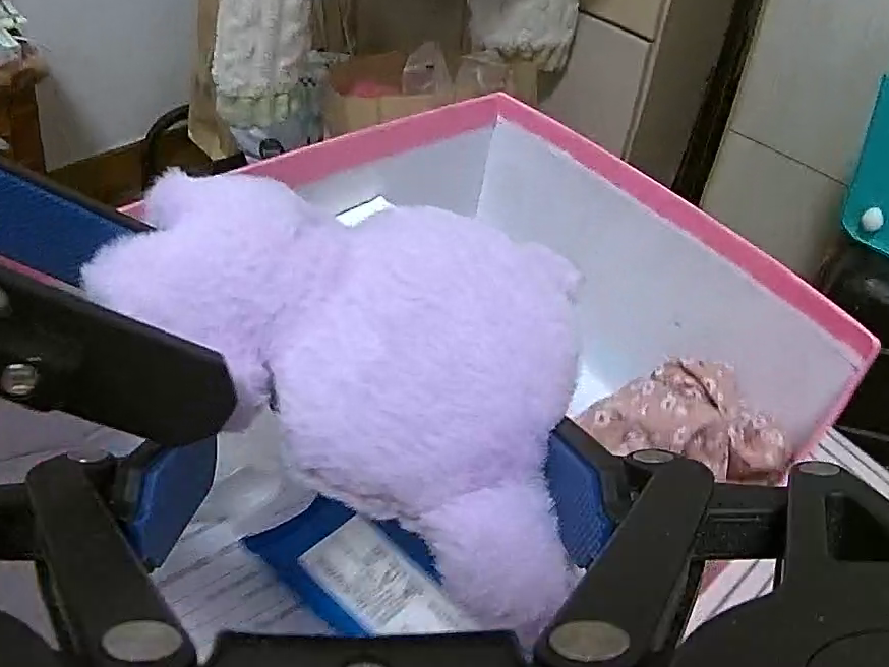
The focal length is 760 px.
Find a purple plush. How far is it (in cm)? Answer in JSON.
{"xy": [413, 344], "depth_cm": 12.9}
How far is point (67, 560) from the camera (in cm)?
6.9
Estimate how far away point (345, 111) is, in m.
1.034
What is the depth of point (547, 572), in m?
0.112
